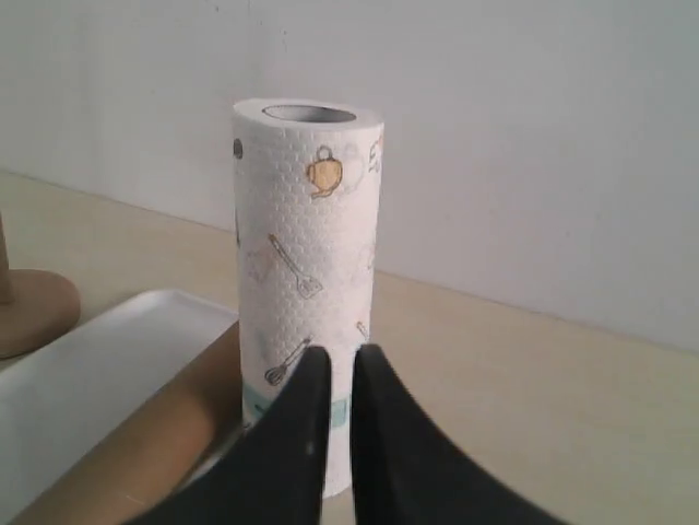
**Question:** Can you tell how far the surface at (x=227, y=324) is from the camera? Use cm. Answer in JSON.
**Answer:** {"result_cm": 51.9}

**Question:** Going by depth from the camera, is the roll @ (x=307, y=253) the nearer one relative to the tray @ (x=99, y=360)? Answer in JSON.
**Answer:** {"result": true}

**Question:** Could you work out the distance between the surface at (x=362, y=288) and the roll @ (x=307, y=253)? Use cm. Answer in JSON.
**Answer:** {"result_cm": 4.5}

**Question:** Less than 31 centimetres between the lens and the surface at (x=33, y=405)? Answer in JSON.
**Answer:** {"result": false}

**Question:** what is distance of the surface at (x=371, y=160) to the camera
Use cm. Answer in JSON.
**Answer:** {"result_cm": 27.5}

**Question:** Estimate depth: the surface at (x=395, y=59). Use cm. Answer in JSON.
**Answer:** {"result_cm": 57.5}

